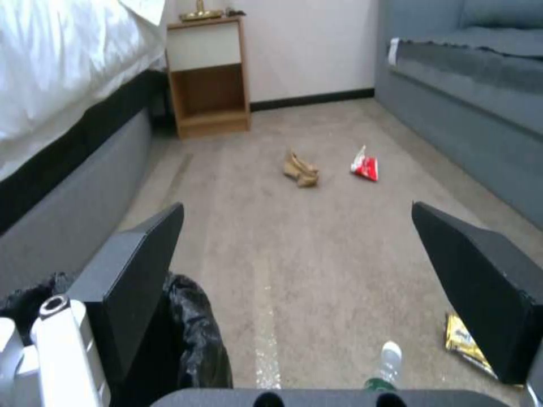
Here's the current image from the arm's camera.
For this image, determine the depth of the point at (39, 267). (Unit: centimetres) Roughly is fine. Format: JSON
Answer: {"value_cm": 64}
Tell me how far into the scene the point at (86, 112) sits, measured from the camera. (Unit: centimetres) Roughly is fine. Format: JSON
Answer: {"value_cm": 82}
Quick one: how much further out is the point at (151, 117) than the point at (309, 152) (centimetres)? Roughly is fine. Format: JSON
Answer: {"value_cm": 28}
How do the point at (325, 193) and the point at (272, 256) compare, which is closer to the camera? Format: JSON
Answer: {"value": "point at (272, 256)"}
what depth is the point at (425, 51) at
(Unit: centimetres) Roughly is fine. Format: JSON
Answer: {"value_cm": 113}
